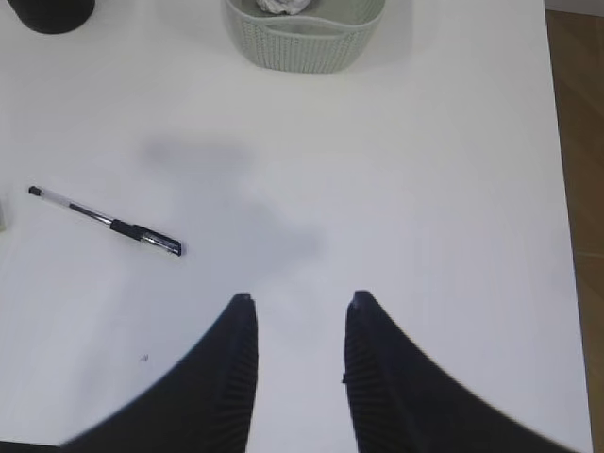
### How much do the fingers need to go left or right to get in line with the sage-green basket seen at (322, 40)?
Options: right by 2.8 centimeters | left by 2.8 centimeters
right by 2.8 centimeters

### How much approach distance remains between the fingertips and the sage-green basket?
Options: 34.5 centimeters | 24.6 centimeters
34.5 centimeters

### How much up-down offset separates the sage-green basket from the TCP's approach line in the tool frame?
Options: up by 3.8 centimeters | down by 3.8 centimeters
up by 3.8 centimeters

